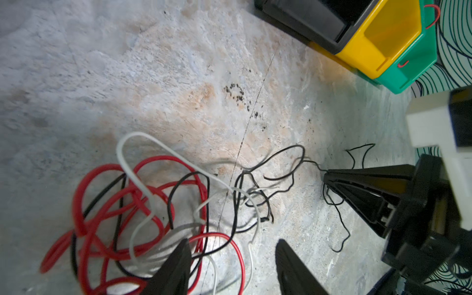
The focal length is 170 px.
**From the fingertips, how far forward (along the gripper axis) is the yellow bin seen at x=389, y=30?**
23.2 centimetres.

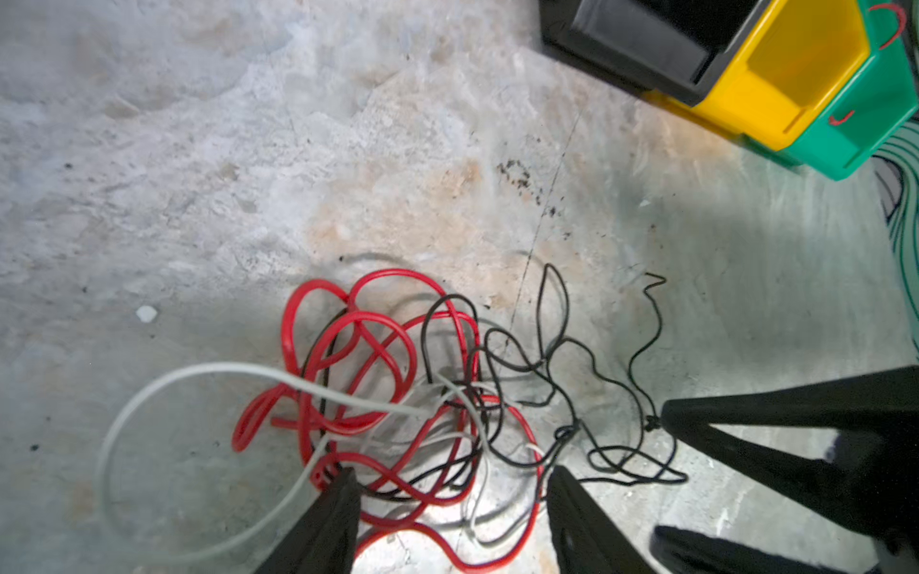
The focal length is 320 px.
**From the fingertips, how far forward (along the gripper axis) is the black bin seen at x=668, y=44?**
16.6 centimetres.

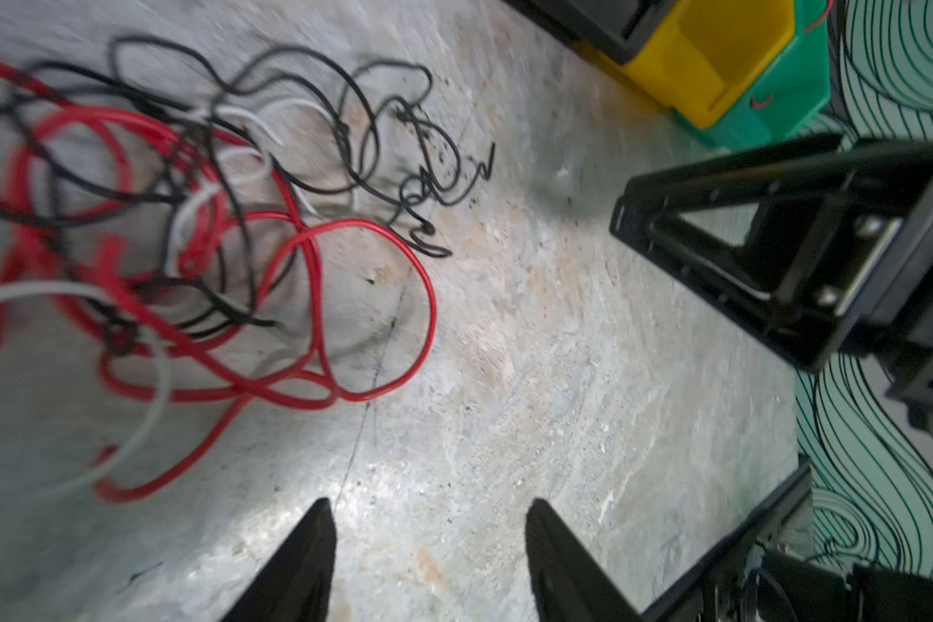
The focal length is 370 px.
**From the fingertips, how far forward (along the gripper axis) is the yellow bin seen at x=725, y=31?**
26.5 centimetres.

